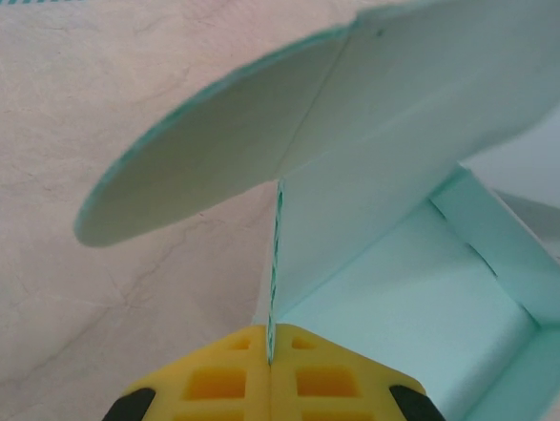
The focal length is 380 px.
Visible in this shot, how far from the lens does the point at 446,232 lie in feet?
0.785

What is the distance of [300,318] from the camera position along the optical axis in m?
0.208

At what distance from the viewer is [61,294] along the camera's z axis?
0.206 m

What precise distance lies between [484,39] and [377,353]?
0.165 m

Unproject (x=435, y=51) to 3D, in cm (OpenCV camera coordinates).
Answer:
(3.3, -3.4, 8.0)

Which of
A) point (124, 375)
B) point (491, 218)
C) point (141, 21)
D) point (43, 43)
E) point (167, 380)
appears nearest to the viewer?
point (167, 380)

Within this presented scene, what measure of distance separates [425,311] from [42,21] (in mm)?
391

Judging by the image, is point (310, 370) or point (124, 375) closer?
point (310, 370)

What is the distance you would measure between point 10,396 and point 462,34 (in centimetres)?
23.5

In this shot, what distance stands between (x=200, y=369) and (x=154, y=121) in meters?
0.244

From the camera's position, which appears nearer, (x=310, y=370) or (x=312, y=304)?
(x=310, y=370)

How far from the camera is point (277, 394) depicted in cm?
6.2

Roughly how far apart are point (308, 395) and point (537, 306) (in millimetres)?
201

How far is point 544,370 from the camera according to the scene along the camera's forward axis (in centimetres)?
19.5

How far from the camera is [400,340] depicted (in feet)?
0.682

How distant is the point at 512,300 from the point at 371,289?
3.37 inches

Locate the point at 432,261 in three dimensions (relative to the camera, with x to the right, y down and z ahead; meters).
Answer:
(0.093, 0.031, 0.231)

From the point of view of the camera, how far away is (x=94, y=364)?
190 millimetres

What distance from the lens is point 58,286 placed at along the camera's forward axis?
208 mm

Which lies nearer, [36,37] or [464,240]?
[464,240]

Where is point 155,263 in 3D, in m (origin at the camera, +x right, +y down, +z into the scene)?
(-0.074, 0.032, 0.222)

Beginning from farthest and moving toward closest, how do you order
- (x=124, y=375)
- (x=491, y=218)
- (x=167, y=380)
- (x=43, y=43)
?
1. (x=43, y=43)
2. (x=491, y=218)
3. (x=124, y=375)
4. (x=167, y=380)

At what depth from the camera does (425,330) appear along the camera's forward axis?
21.1 centimetres
